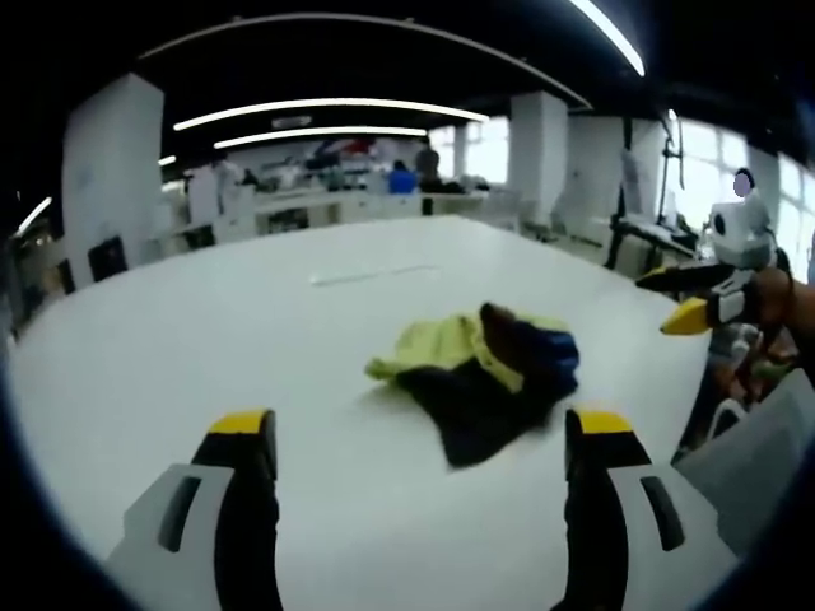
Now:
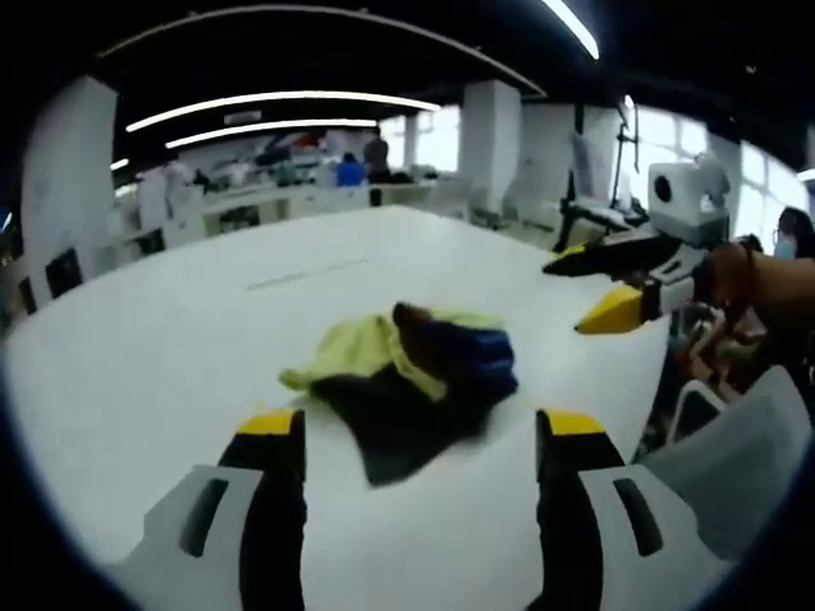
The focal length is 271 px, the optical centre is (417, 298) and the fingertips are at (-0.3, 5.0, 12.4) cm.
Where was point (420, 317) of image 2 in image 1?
[505, 316]
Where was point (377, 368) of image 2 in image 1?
[459, 362]
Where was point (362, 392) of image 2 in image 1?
[444, 383]
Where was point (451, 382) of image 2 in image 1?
[526, 376]
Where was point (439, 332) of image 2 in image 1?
[520, 331]
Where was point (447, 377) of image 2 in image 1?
[524, 371]
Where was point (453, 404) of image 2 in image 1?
[526, 396]
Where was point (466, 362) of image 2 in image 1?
[540, 359]
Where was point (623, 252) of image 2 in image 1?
[690, 274]
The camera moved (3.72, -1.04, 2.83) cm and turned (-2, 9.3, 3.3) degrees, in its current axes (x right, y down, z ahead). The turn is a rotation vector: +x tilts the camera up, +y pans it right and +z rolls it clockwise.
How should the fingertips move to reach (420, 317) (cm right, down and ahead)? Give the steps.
Match in image 1: (505, 316)
Lens distortion: too large to triangulate
Estimated depth ≈ 21.1 cm
Right of the camera = (x − centre x) × depth ÷ focal length = (420 − 417) × 21.1 ÷ 271 = 0.2 cm
Down from the camera = (y − centre y) × depth ÷ focal length = (317 − 298) × 21.1 ÷ 271 = 1.5 cm
From the fingertips = (right, down, depth) − fingertips = (0.2, 1.5, 21.1) − (-0.3, 5.0, 12.4) = (0.5, -3.5, 8.7) cm
Between the fingers? no
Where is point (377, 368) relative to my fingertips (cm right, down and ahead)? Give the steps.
Match in image 1: (459, 362)
Lens distortion: small
With the camera's turn undone = (459, 362) rotated by (2, -9.3, -3.3) degrees = (418, 350)
Disparity in x = 418 − 377 = 41 px
Pixels from centre = 418 − 417 = 1 px
Depth = (focal length × move right − pixels from centre × move ahead) ÷ disparity = (271 × 3.72 − 1 × 2.83) ÷ 41 = (1008.12 − 2.83) ÷ 41 = 1005.29 ÷ 41 = 24.5 cm
Right of the camera ≈ -3.7 cm
Down from the camera ≈ 6.5 cm
From the fingertips = (right, down, depth) − fingertips = (-3.7, 6.5, 24.5) − (-0.3, 5.0, 12.4) = (-3.4, 1.5, 12.1) cm
Between the fingers? no
